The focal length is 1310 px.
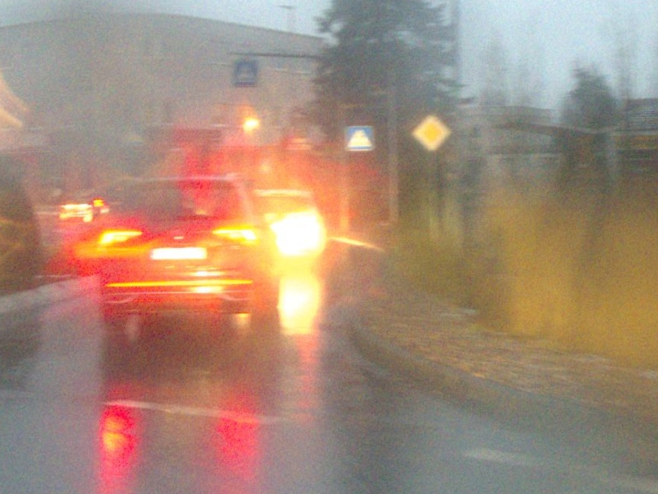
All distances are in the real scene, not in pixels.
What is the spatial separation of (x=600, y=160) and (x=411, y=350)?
48.2ft

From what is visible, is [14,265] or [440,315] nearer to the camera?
[440,315]

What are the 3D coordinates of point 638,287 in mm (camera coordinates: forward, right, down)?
(10399, 2466, 304)

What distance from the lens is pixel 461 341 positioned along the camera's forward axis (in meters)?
11.9

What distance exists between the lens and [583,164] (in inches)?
995

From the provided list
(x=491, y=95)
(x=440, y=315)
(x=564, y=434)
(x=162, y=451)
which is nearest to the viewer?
(x=564, y=434)

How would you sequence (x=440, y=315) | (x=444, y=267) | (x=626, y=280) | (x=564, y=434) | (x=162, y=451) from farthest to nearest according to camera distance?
1. (x=444, y=267)
2. (x=440, y=315)
3. (x=162, y=451)
4. (x=626, y=280)
5. (x=564, y=434)

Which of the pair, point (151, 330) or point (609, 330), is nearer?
point (609, 330)

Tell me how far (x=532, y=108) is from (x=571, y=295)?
17.6m

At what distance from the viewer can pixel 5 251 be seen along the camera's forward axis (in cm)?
1870

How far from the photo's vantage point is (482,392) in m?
9.36

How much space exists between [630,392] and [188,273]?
5531 mm

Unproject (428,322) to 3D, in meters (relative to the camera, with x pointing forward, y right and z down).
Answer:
(13.38, 1.02, 0.73)

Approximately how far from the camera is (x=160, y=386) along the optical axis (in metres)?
13.2

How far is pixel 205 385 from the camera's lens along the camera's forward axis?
1320 cm

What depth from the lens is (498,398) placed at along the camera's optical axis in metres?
9.27

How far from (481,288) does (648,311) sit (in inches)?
206

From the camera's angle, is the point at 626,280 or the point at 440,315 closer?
the point at 626,280

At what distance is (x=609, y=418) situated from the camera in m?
8.10

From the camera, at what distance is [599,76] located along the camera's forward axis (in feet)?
84.6

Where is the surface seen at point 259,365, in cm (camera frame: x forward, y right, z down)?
(1329, -70, 114)

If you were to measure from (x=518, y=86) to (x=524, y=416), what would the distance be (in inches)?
781

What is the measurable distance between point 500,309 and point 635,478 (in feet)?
19.8
